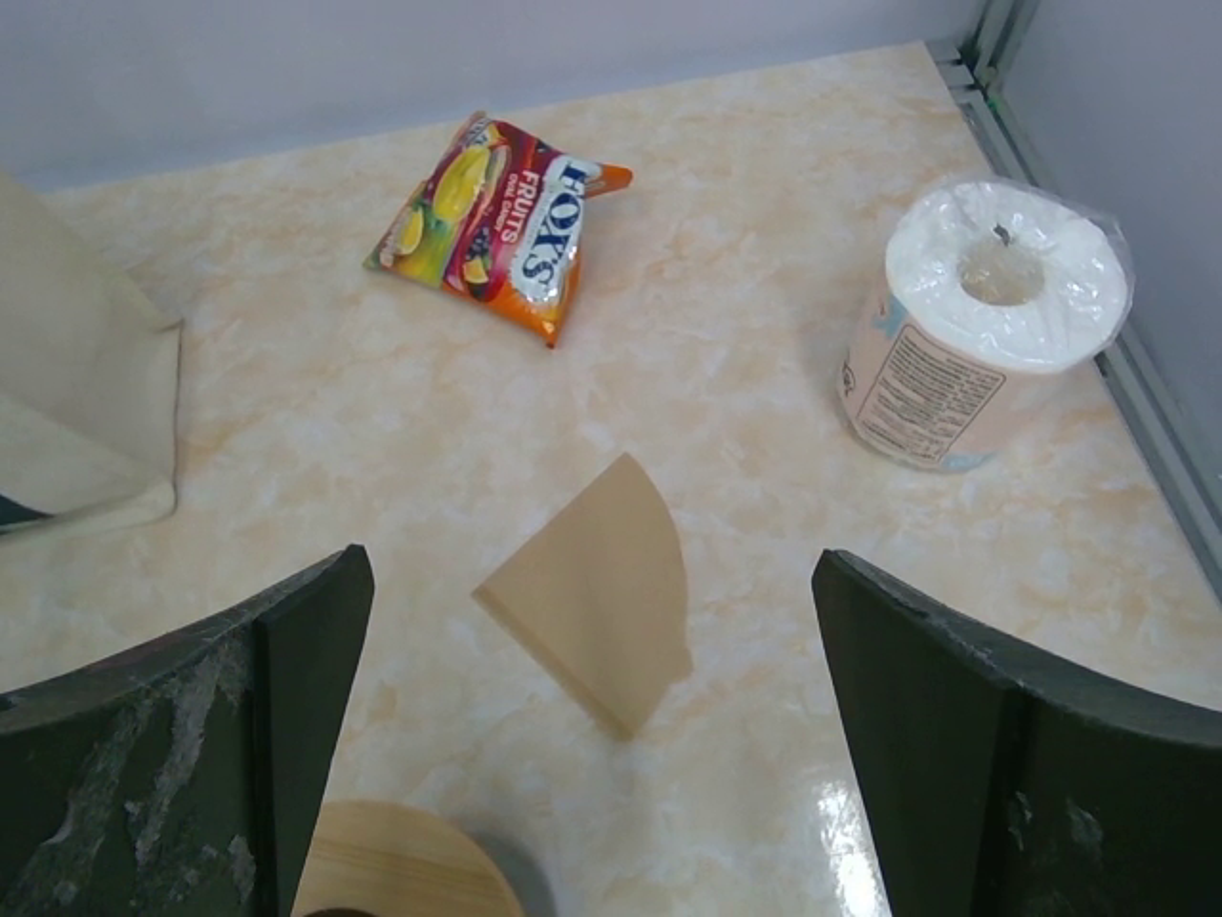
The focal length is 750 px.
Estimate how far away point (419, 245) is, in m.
0.48
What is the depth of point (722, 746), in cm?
36.5
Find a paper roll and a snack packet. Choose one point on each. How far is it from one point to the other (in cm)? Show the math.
Paper roll: pixel (1007, 287), depth ≈ 33.3 cm
Snack packet: pixel (485, 230), depth ≈ 46.2 cm
Gap across the image ≈ 26.3 cm
Depth gap = 46.2 - 33.3 = 12.9 cm
Distance = √(gap across the image² + depth gap²) = √(26.3² + 12.9²) = 29.3 cm
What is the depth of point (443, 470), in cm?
44.2
